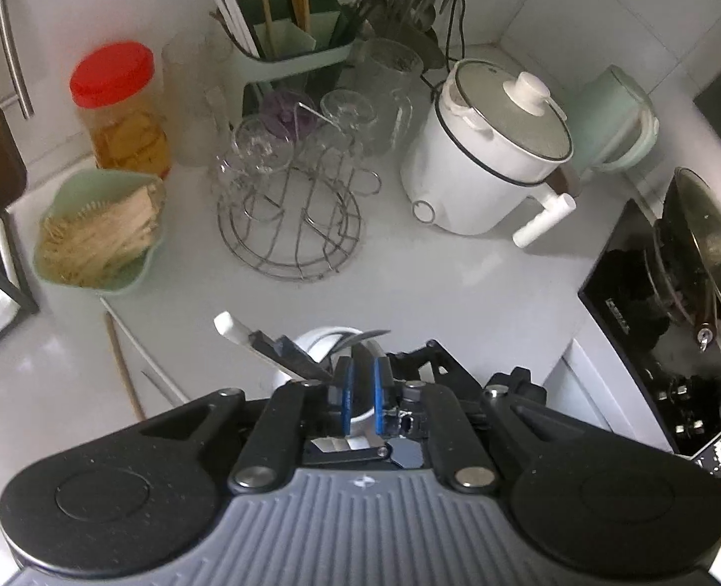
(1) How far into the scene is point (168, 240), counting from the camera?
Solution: 38.3cm
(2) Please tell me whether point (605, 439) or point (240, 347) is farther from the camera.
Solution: point (240, 347)
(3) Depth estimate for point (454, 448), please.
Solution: 7.0cm
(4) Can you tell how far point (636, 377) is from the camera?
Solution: 51.5cm
